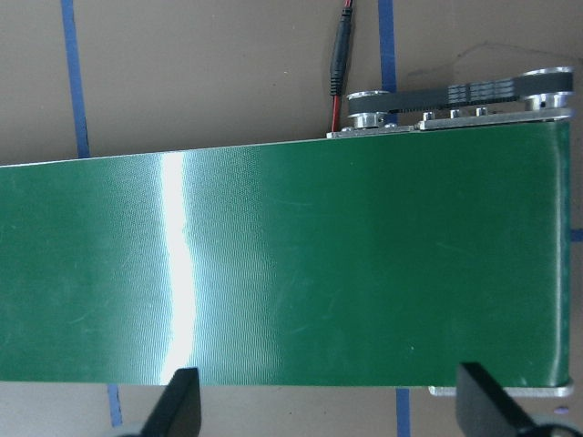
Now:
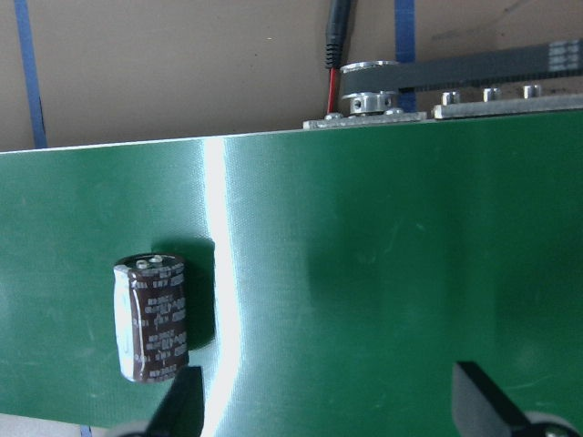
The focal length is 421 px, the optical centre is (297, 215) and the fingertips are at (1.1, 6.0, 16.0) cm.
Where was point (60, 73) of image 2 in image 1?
[105, 97]
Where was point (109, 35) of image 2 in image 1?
[150, 67]
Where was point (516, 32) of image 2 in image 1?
[466, 71]
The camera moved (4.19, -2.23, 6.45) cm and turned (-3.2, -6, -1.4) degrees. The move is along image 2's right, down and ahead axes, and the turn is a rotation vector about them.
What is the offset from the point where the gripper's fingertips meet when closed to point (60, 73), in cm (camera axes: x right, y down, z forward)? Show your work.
Same point in image 1: (105, 97)
Lens distortion: small
Corrected for the turn = (105, 97) rotated by (3.2, 6, 1.4) degrees = (156, 73)
Parallax in x = 156 - 60 = 96 px
Pixels from centre = 156 - 297 = -141 px
Depth = (focal length × move right - pixels from centre × move ahead) / parallax = (421 × 4.19 - (-141) × 6.45) / 96 = (1763.99 - (-909.45)) / 96 = 2673.44 / 96 = 27.8 cm
Right of the camera = (x - centre x) × depth / focal length = (60 - 297) × 27.8 / 421 = -15.6 cm
Down from the camera = (y - centre y) × depth / focal length = (73 - 215) × 27.8 / 421 = -9.4 cm
From the fingertips = (right, down, depth) - fingertips = (-15.6, -9.4, 27.8) - (1.1, 6.0, 16.0) = (-16.7, -15.4, 11.8) cm
Is that point where the fingertips would close? no
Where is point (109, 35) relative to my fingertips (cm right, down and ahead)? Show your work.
Same point in image 1: (150, 67)
Lens distortion: small
Corrected for the turn = (150, 67) rotated by (3.2, 6, 1.4) degrees = (199, 42)
Parallax in x = 199 - 109 = 90 px
Pixels from centre = 199 - 297 = -98 px
Depth = (focal length × move right - pixels from centre × move ahead) / parallax = (421 × 4.19 - (-98) × 6.45) / 90 = (1763.99 - (-632.1)) / 90 = 2396.09 / 90 = 26.6 cm
Right of the camera = (x - centre x) × depth / focal length = (109 - 297) × 26.6 / 421 = -11.9 cm
Down from the camera = (y - centre y) × depth / focal length = (35 - 215) × 26.6 / 421 = -11.4 cm
From the fingertips = (right, down, depth) - fingertips = (-11.9, -11.4, 26.6) - (1.1, 6.0, 16.0) = (-13.0, -17.4, 10.6) cm
Is that point where the fingertips would close? no
